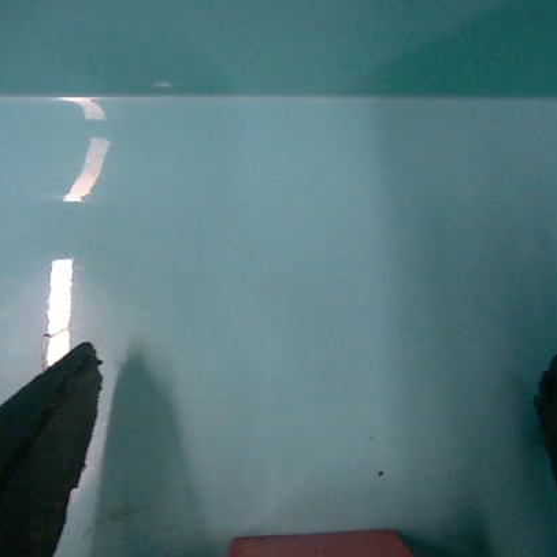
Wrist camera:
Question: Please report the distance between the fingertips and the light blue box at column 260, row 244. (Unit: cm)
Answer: The light blue box at column 260, row 244 is 2.8 cm away.

